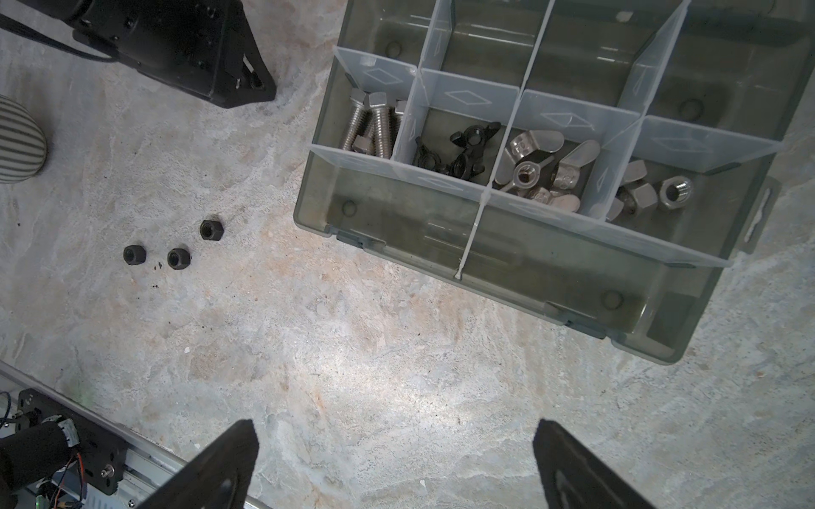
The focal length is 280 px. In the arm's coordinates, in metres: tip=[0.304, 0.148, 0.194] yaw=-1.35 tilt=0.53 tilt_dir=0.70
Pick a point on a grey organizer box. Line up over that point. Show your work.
Grey organizer box: pixel (604, 71)
Spot straight below the gripper: (440, 330)
Gap right in the picture ~ 0.127 m
Gap up in the picture ~ 0.198 m
Picture right, in the arm's axes = (cos(yaw), sin(yaw)) = (cos(-1.35), sin(-1.35)) = (0.219, -0.976)
Picture up, in the arm's axes = (-sin(yaw), cos(yaw)) = (0.976, 0.219)
Move = gap right * picture right + gap up * picture up = 0.127 * (0.219, -0.976) + 0.198 * (0.976, 0.219) = (0.221, -0.081) m
New position = tip + move = (0.304, 0.148) + (0.221, -0.081) = (0.525, 0.067) m
Length of the move = sqrt(0.221**2 + (-0.081)**2) = 0.235 m
Lined up to begin with (within 0.02 m)? 0.235 >= 0.02, so no
